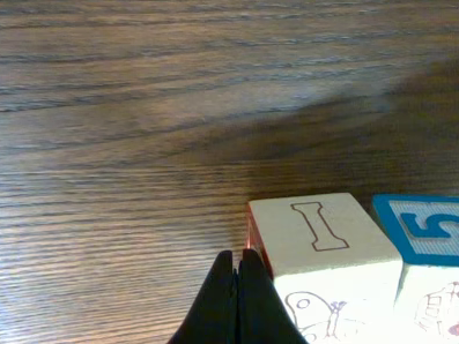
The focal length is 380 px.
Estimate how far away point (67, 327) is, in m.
0.108
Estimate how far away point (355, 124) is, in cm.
10.5
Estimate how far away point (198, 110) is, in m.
0.093
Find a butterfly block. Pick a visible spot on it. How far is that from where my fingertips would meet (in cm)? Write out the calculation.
Where the fingertips would meet: pixel (239, 269), depth ≈ 9.5 cm
Butterfly block: pixel (325, 247), depth ≈ 8.6 cm
Ahead = object depth - fingertip depth = 8.6 - 9.5 = -0.9 cm
Right of the fingertips ≈ 2.0 cm
Down from the fingertips ≈ -0.8 cm
Distance = sqrt(ahead^2 + right^2 + down^2) = sqrt((-0.9)^2 + 2.0^2 + (-0.8)^2) = 2.3 cm
